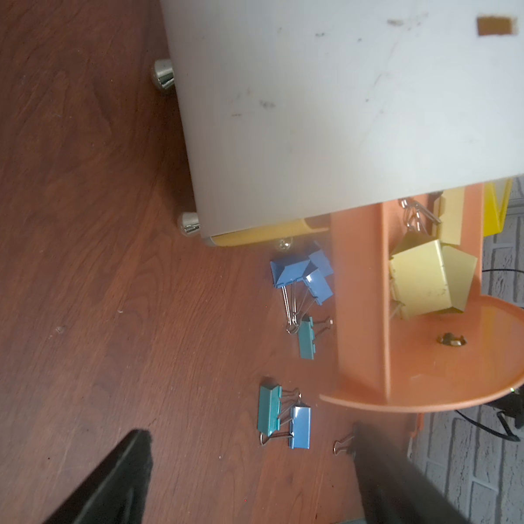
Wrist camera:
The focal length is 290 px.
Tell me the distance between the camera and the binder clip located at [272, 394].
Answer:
Roughly 35.3 centimeters.
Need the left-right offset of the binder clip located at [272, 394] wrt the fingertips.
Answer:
1.9 centimeters to the right.
